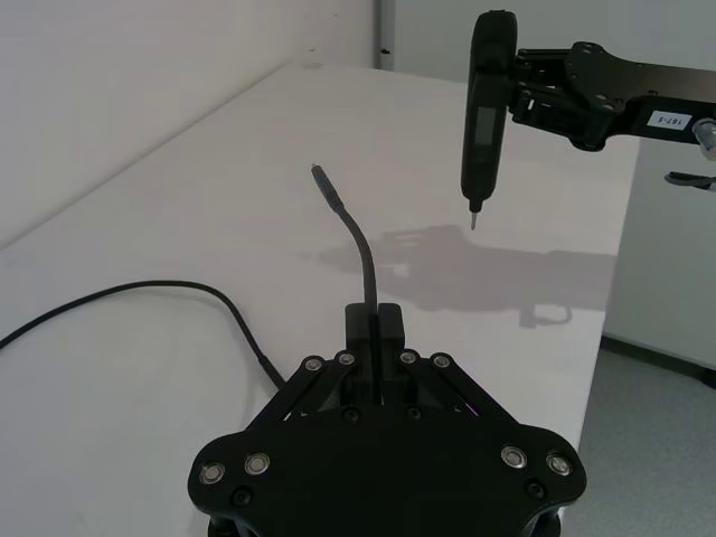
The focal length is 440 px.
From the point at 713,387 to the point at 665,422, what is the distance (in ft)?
0.689

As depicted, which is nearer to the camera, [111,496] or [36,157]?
[111,496]

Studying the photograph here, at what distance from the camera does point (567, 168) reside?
1.533 ft

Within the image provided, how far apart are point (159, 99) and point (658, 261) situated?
106.4 cm

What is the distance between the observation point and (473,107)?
26.3 cm

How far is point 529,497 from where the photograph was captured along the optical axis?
91mm

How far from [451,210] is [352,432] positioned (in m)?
0.339

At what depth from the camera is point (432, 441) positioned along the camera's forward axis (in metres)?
0.104

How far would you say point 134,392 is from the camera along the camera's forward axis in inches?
11.75

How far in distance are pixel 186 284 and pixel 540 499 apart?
329 mm

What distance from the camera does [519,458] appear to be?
101 mm

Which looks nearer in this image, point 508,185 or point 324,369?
point 324,369

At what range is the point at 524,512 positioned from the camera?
0.087 meters

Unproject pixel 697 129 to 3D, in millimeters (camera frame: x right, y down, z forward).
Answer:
(181, -75, 232)

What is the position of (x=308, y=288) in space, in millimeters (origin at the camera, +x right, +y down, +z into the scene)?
(-39, 14, 358)

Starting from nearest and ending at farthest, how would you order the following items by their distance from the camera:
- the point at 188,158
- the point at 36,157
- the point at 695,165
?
the point at 36,157
the point at 188,158
the point at 695,165

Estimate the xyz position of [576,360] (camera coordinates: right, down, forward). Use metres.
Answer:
(0.149, 0.061, 0.296)

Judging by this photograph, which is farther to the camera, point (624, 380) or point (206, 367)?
point (624, 380)

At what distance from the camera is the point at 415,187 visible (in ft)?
1.481

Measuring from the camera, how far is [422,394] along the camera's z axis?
140mm

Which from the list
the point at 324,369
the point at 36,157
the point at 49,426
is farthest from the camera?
the point at 36,157

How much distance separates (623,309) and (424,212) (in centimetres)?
96.0

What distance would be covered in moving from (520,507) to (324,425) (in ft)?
0.154
